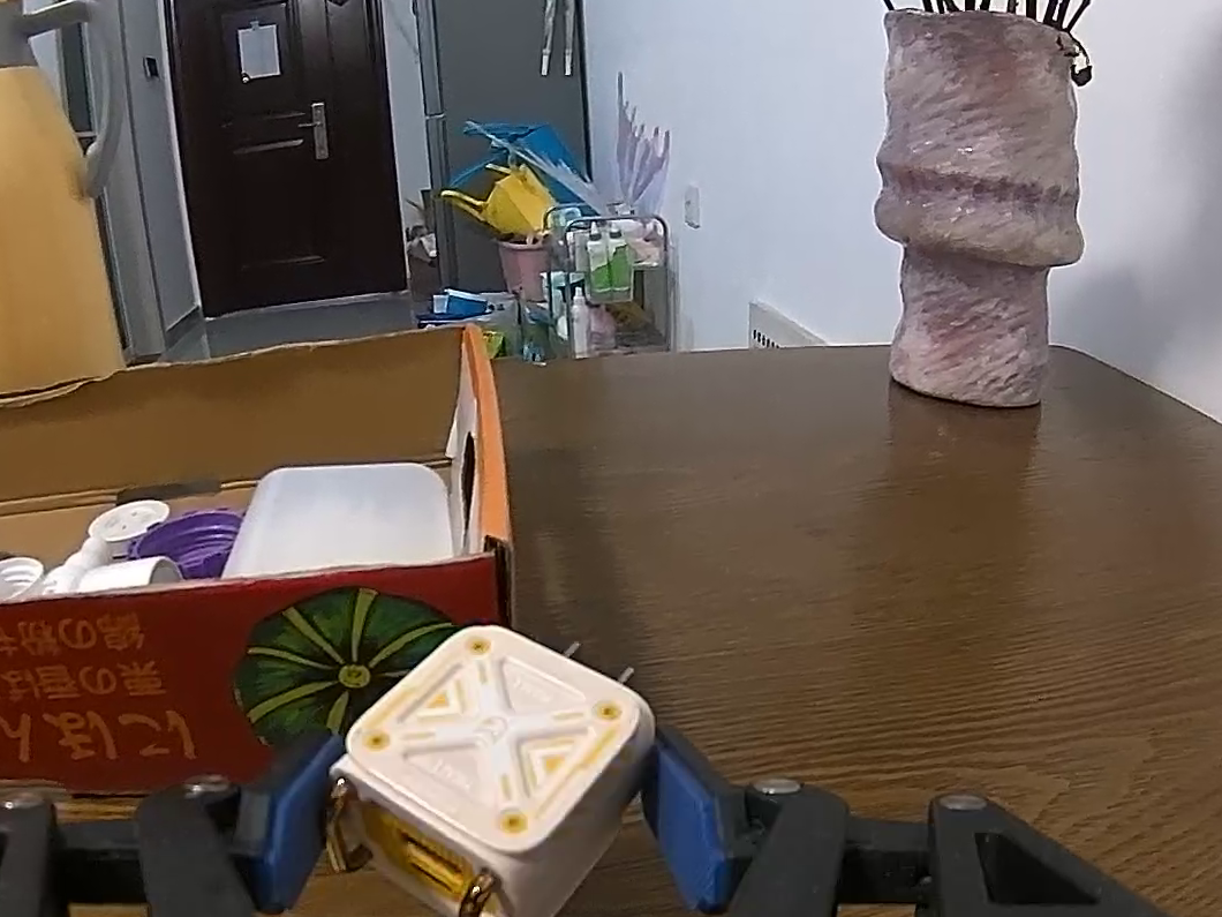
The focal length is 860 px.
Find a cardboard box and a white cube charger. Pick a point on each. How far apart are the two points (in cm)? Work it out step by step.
Cardboard box: at (129, 692), depth ≈ 20.3 cm
White cube charger: at (488, 781), depth ≈ 11.9 cm
Gap across the image ≈ 9.2 cm
Depth gap = 20.3 - 11.9 = 8.4 cm
Total distance = √(gap across the image² + depth gap²) = √(9.2² + 8.4²) = 12.5 cm
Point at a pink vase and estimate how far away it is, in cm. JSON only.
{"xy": [981, 166], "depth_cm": 38.7}
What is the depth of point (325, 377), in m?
0.40
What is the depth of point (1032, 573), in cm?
29.3
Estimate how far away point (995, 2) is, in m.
0.38
